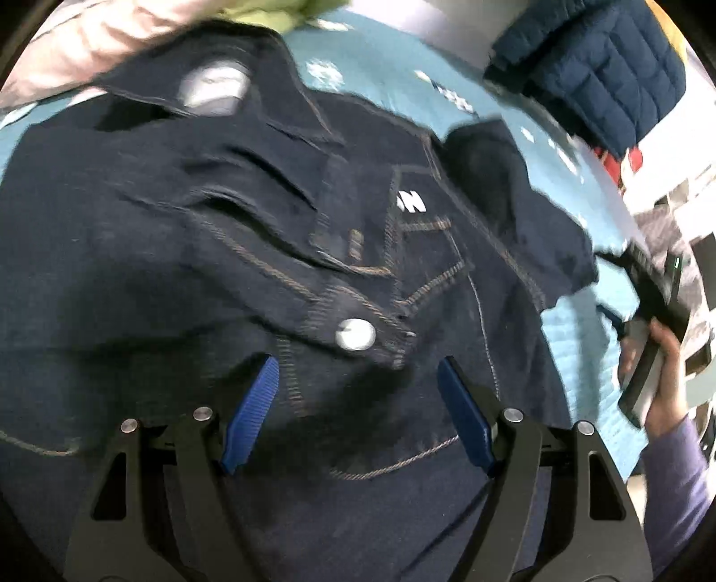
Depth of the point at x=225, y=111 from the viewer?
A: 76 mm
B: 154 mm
B
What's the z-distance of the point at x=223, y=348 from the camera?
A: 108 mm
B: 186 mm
A
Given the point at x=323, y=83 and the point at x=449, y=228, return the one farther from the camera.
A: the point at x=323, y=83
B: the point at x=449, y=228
A
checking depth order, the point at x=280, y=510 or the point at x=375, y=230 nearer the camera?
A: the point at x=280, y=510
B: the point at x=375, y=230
A
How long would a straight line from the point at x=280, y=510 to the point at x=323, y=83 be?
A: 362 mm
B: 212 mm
A
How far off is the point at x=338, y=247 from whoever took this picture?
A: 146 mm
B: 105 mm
A
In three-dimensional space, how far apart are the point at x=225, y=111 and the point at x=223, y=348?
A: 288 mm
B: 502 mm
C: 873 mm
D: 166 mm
D
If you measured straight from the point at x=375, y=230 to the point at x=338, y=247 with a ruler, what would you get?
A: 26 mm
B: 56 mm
A
